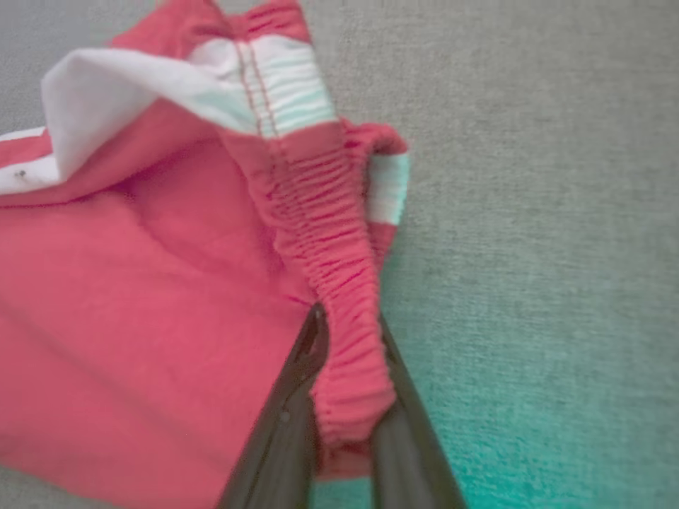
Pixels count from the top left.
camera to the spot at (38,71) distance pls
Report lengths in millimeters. 209 mm
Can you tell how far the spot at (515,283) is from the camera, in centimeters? 10.3 cm
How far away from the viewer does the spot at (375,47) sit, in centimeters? 15.2 cm
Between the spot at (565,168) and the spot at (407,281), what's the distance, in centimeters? 6.3 cm
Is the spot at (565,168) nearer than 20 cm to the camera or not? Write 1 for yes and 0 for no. 1
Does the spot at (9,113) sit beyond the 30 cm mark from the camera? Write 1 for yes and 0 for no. 0
